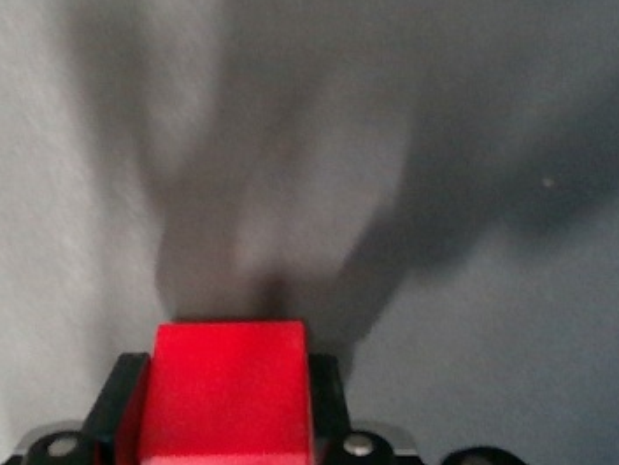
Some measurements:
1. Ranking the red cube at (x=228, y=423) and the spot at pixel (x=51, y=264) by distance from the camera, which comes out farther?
spot at pixel (x=51, y=264)
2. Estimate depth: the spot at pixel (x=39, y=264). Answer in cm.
15.8
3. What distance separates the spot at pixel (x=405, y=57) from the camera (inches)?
5.1
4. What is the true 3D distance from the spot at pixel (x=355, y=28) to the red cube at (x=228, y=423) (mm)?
80
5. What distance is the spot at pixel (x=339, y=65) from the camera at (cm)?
13.0
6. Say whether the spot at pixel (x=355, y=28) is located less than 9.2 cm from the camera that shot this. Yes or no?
no
